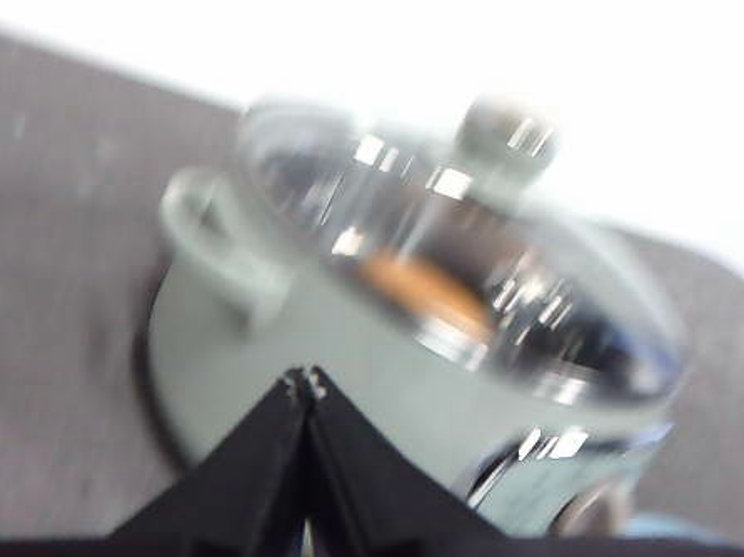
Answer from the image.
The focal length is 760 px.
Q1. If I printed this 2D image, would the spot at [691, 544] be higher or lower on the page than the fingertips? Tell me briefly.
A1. The spot at [691, 544] is lower in the 2D image.

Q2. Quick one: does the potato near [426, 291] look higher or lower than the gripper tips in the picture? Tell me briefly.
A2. The potato near [426, 291] is higher in the picture.

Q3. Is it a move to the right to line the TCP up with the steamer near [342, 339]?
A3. yes

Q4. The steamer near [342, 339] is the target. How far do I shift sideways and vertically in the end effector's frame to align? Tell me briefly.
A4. Move 1.5 cm to the right and 6.2 cm down.

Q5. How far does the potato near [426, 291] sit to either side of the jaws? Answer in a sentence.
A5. Lining my fingers up with the potato near [426, 291] takes a sideways move of 5.9 cm to the right.

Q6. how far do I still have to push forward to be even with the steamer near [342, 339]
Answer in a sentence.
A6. Along where the gripper points, the separation between its tips and the steamer near [342, 339] is 13.5 cm.

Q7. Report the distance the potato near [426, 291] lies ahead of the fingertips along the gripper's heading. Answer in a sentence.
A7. Ignoring sideways offset, the potato near [426, 291] is ahead of the fingertips along the approach axis by 21.8 cm.

